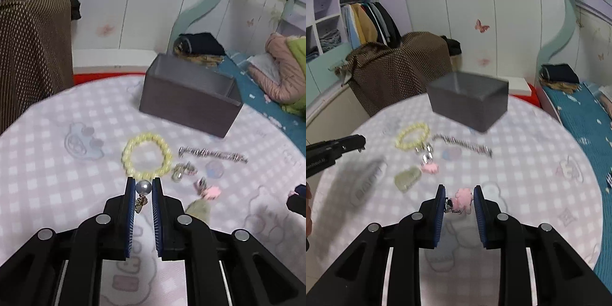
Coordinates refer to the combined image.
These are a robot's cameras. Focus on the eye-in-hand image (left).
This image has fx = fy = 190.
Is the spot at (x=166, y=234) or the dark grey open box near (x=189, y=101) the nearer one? spot at (x=166, y=234)
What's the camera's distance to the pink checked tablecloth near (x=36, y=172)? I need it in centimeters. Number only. 18.4
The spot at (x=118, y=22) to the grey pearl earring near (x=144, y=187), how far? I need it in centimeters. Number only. 129.9
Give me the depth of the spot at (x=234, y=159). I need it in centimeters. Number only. 26.0
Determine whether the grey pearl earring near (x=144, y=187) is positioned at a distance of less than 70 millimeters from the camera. No
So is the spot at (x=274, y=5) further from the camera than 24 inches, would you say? Yes
